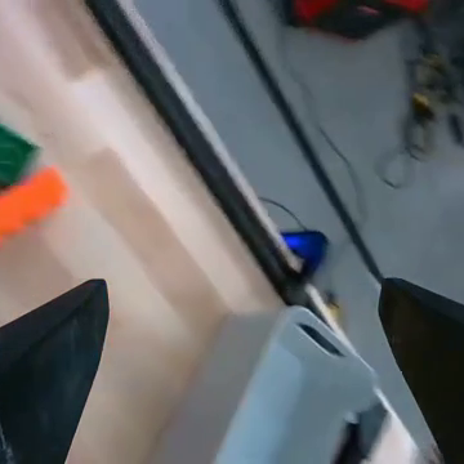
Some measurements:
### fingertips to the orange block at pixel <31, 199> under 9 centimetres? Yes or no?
no

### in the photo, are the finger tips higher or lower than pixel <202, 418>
The finger tips are higher in the photo.

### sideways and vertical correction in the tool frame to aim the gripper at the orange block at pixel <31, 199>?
Move 5.0 inches left and 0.8 inches down.

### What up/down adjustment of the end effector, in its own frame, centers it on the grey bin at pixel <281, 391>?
It's 9.3 inches down.

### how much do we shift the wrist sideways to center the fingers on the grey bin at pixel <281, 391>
2.1 inches right or so.

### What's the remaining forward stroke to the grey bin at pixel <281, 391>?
Around 9.1 inches to go.

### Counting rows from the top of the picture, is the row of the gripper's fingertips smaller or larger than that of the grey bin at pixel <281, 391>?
The row number is smaller for the gripper's fingertips.

